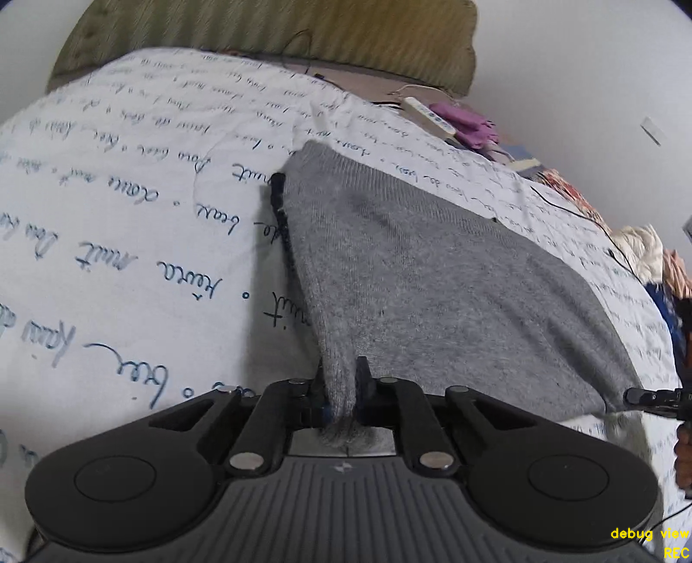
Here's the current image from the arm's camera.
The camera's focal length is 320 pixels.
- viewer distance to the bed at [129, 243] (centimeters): 17.2
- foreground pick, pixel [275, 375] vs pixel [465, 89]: pixel [275, 375]
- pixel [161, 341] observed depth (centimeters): 14.7
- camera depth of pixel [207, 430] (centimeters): 6.8
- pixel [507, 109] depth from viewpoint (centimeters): 159.5
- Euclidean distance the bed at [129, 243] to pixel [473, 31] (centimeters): 185.0
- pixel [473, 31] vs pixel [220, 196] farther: pixel [473, 31]
